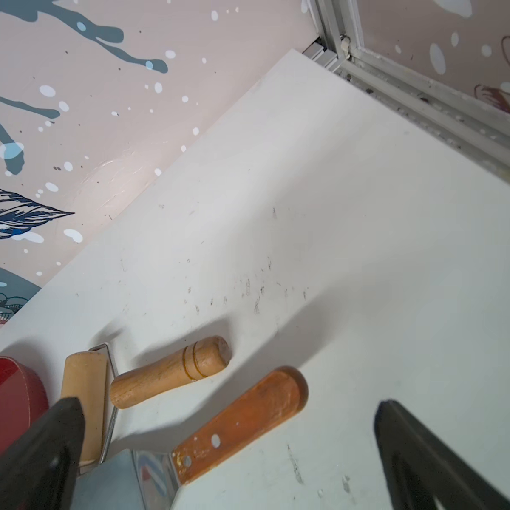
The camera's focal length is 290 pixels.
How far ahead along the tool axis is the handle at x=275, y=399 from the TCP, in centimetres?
5.5 centimetres from the fingertips.

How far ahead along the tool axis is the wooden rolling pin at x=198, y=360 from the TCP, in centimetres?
10.8 centimetres from the fingertips.

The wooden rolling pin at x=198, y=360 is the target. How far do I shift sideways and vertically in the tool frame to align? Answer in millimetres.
It's 36 millimetres to the left and 88 millimetres down in the gripper's frame.

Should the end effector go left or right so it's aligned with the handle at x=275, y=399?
Should be right.

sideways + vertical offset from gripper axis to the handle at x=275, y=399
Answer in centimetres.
The alignment correction needed for the handle at x=275, y=399 in the tool frame is 1.9 centimetres to the right and 6.4 centimetres down.

